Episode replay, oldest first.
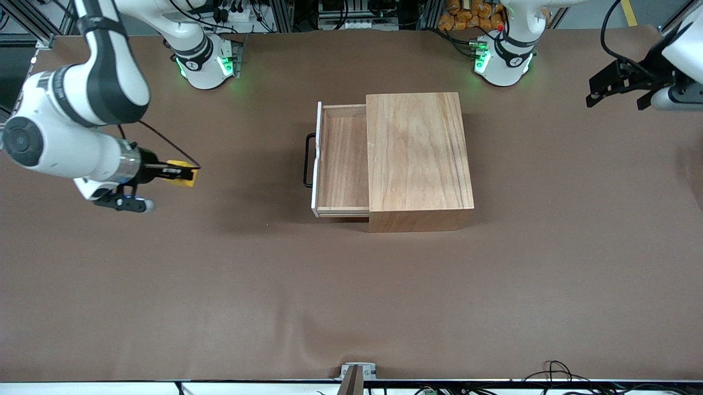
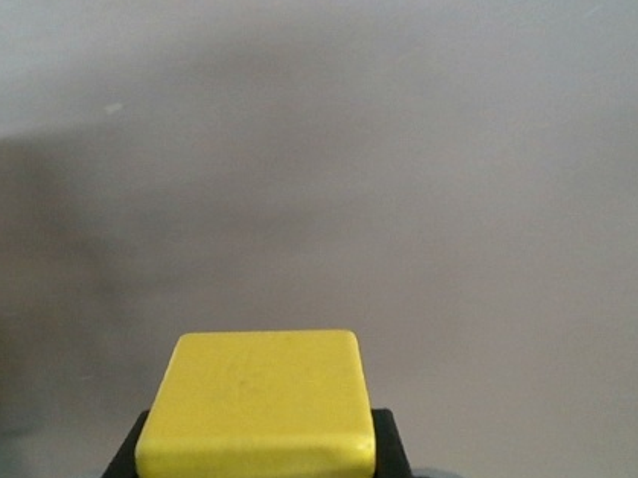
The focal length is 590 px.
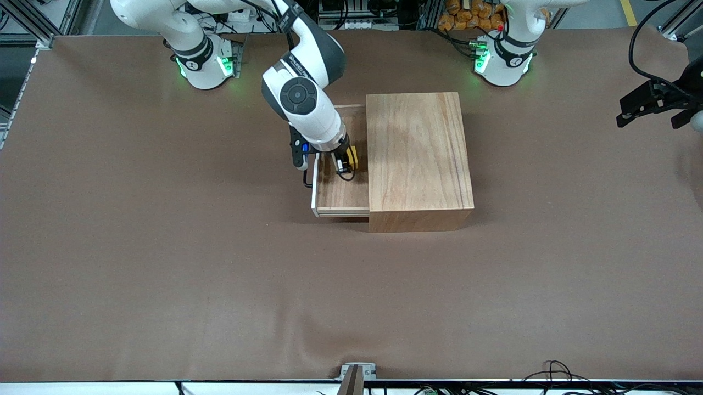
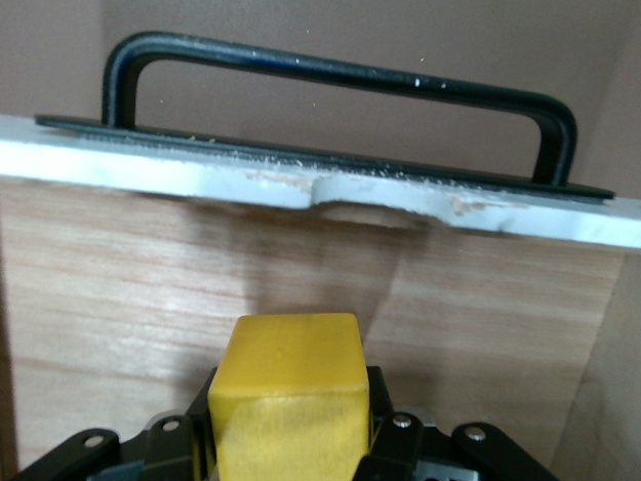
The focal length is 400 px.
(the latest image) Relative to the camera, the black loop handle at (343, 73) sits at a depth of 12.6 centimeters.
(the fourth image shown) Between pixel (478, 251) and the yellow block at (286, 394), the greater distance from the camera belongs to pixel (478, 251).
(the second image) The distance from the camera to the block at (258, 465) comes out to 12.5 centimeters.
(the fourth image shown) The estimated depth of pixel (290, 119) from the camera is 27.4 centimeters.
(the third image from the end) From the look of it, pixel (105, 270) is 44.3 centimeters from the camera.
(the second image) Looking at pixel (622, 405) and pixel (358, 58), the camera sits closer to pixel (358, 58).
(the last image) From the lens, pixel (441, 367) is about 19.6 centimeters away.
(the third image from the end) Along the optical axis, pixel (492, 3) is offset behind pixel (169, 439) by 21.8 centimeters.
